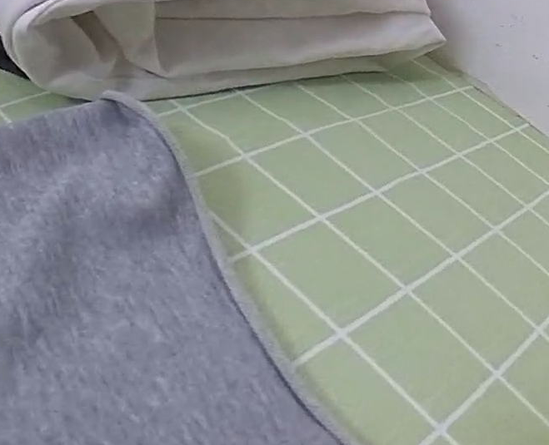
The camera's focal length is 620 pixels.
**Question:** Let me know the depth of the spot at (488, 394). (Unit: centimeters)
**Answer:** 20

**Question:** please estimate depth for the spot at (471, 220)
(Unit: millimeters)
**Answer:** 277

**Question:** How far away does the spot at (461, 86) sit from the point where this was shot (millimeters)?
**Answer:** 398

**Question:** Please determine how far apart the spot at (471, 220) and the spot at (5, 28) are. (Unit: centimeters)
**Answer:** 22

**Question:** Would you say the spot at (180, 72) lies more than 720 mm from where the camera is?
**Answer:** No.

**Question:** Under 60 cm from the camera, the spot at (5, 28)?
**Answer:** Yes.

